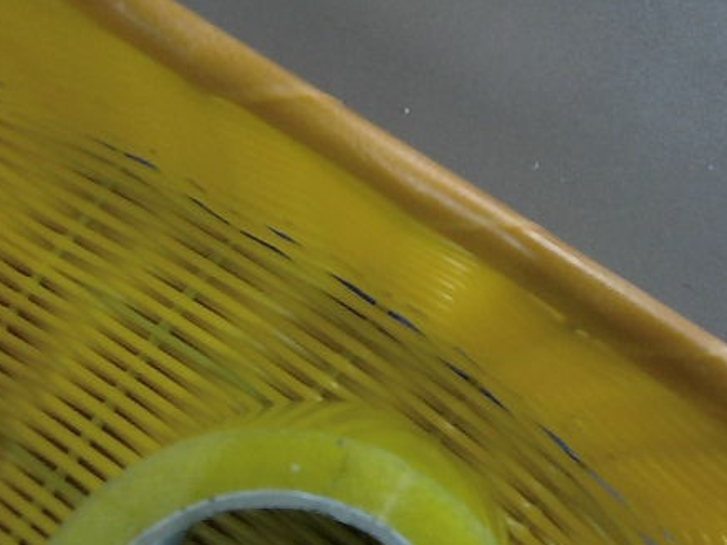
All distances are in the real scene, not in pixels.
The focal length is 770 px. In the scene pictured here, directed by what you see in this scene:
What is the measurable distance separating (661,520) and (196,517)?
109mm

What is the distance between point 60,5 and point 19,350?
0.315 ft

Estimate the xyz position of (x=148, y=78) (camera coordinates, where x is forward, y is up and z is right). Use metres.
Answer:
(0.163, 0.039, -0.044)

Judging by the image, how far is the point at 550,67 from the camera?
0.207 metres

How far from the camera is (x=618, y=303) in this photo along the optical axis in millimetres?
133

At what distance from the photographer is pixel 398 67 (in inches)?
8.36

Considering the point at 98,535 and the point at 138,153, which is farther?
the point at 138,153

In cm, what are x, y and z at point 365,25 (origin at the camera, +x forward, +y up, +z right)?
(21.5, 6.8, 0.1)

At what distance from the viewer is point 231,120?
6.14 inches

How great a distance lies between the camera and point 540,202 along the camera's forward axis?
0.204m

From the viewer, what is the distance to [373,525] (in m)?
0.146

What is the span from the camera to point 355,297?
19.7 centimetres

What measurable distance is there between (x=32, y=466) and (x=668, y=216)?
0.594 ft

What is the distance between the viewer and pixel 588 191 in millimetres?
202

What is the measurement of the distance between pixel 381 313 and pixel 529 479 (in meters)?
0.056

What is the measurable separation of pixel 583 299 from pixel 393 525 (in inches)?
2.23

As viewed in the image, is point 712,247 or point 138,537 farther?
point 712,247

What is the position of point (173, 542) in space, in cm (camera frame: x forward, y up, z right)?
(19.0, -6.7, -4.7)

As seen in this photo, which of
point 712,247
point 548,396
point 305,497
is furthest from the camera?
point 712,247

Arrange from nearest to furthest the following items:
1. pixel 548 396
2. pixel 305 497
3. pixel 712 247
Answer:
pixel 305 497 < pixel 548 396 < pixel 712 247

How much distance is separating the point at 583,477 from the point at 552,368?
40 mm

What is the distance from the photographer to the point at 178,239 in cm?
20.8

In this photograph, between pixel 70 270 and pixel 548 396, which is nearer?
pixel 548 396
